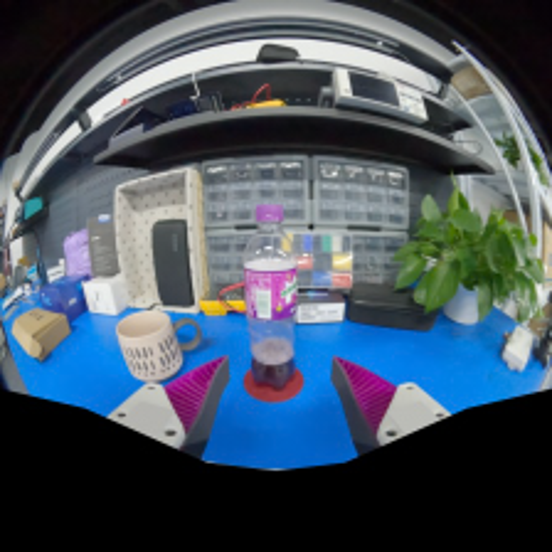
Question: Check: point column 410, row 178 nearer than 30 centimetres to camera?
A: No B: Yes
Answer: A: No

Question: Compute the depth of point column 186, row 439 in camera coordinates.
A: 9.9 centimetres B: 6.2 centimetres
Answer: B: 6.2 centimetres

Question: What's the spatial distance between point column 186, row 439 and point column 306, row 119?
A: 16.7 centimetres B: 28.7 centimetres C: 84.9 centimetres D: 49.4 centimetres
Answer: D: 49.4 centimetres

